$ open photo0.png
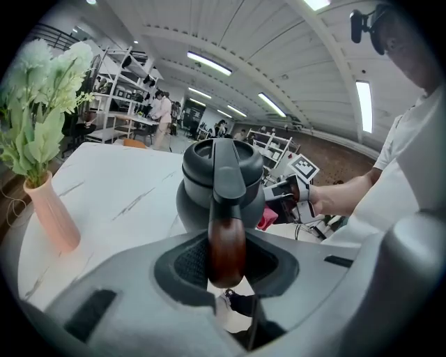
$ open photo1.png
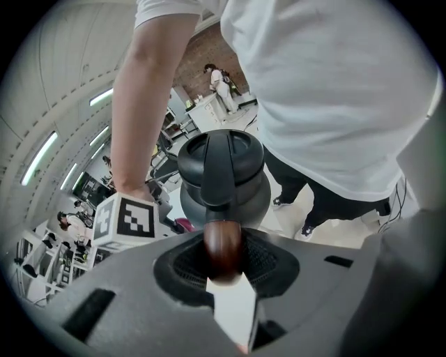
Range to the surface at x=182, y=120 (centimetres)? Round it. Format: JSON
{"value_cm": 295}
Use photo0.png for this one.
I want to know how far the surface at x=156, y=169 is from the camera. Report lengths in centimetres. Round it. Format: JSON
{"value_cm": 41}
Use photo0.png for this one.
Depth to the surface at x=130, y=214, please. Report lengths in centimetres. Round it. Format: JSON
{"value_cm": 20}
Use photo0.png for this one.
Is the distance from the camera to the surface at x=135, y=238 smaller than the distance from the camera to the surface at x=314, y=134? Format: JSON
{"value": true}
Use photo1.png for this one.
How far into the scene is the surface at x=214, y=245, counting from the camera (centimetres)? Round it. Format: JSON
{"value_cm": 7}
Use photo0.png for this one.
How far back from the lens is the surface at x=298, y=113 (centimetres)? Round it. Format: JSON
{"value_cm": 274}
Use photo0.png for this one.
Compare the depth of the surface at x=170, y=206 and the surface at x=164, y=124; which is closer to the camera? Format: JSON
{"value": "surface at x=170, y=206"}
